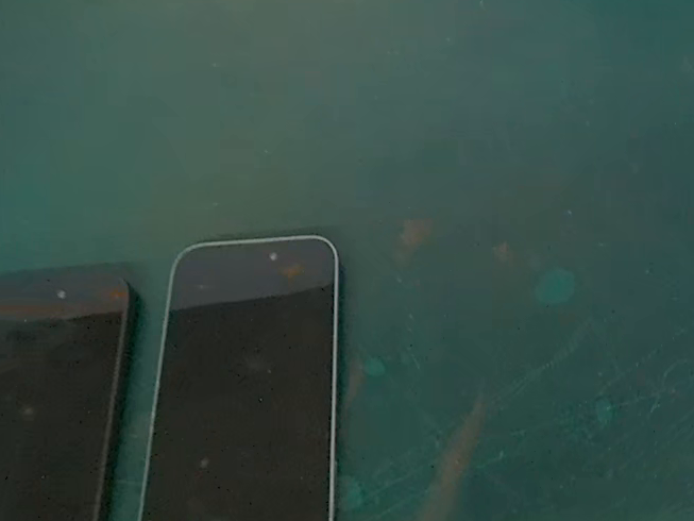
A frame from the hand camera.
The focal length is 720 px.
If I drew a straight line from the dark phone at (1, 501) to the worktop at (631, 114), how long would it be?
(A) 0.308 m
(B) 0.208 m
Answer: (A) 0.308 m
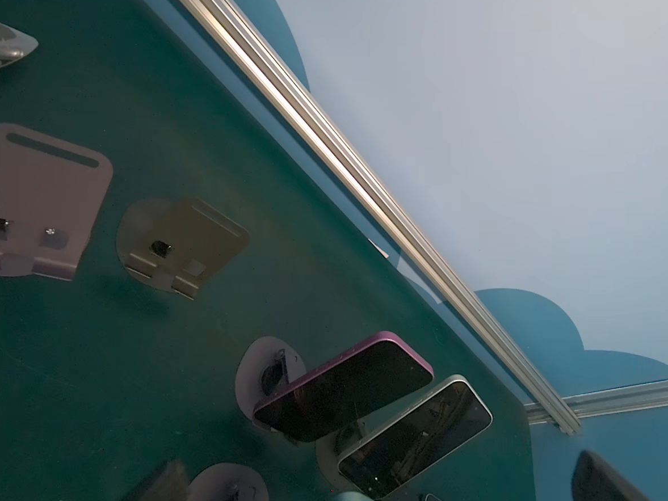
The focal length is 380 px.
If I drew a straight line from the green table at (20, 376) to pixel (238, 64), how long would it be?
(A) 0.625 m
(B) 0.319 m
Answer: (B) 0.319 m
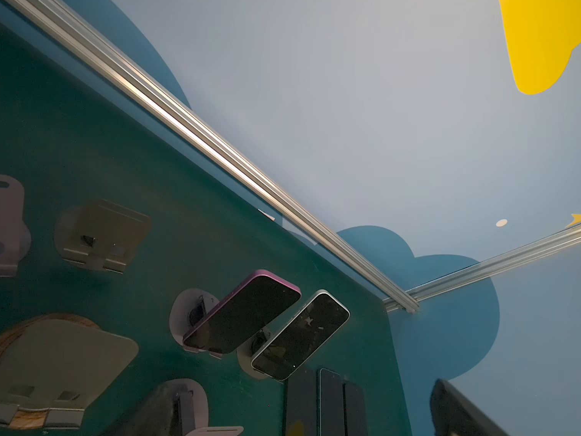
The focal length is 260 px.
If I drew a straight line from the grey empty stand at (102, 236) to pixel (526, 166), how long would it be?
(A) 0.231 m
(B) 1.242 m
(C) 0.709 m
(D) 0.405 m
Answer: (C) 0.709 m
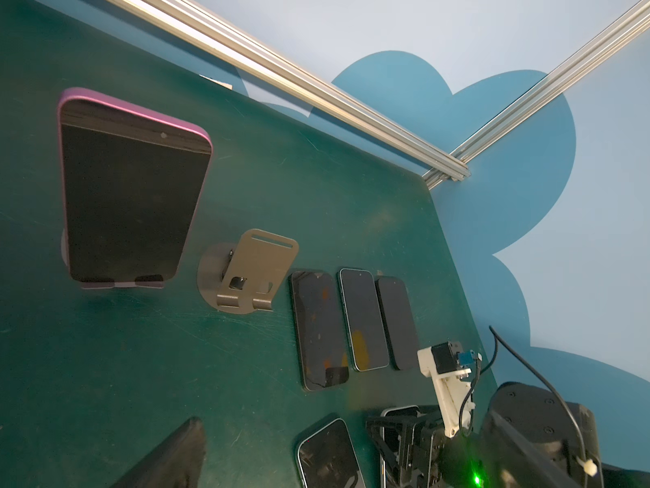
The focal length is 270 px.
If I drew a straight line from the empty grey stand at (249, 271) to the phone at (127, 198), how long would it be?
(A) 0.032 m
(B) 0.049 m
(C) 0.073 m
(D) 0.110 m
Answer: (D) 0.110 m
